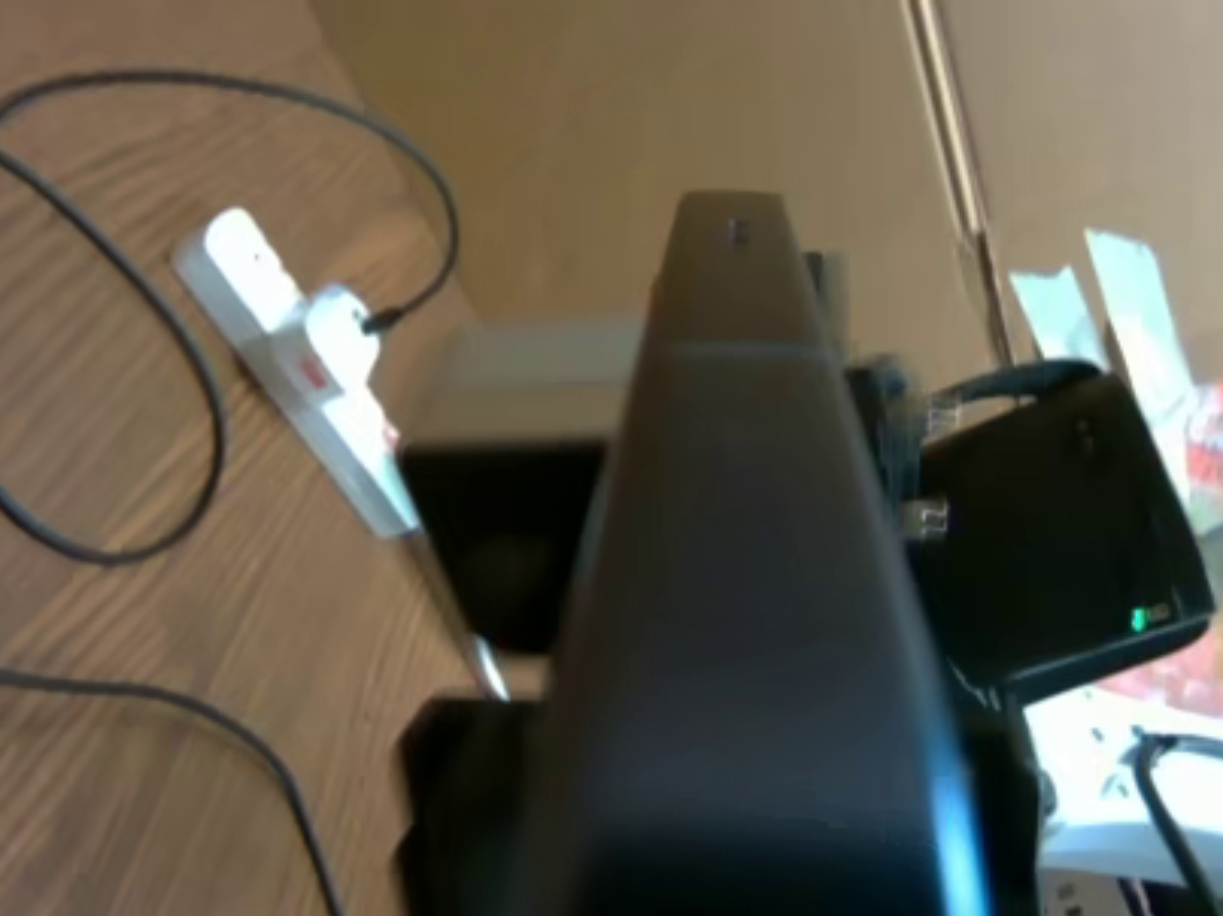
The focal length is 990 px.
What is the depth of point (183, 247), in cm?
50.7
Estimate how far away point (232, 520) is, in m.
0.488
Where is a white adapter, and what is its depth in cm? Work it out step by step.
Pixel: (301, 338)
Endpoints: (277, 401), (369, 331)
Size in pixels = sqrt((369 - 277)^2 + (401 - 331)^2) = 116 px
Physical size: about 6.4 cm
Distance = focal length * physical size / size in pixels = 990 * 6.4 / 116 = 54.6 cm
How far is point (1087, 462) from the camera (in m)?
0.190
